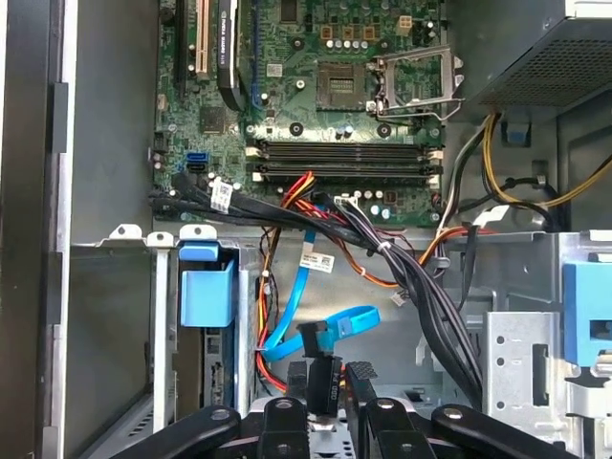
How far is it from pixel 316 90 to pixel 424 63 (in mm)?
95

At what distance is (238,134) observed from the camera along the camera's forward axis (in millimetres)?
320

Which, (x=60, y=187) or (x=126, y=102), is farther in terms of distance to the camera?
(x=126, y=102)

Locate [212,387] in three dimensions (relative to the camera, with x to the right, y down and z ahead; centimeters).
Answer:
(-4.4, 7.4, 18.1)

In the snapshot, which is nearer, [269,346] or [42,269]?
[42,269]

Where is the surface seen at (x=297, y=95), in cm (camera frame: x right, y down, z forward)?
(-0.5, -11.8, 32.2)

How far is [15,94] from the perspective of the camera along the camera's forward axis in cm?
16.2

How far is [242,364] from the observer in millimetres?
185

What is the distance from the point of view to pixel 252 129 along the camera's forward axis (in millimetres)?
318

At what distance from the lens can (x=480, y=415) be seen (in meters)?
0.105

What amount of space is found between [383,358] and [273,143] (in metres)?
0.207

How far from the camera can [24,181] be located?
0.161 m

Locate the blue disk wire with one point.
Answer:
[355,320]

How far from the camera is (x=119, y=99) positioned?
9.86 inches

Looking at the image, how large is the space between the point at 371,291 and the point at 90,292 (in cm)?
21.7

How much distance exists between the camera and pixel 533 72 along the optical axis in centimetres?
24.0

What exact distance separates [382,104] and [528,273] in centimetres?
18.4

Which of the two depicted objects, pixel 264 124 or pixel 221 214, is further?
pixel 264 124
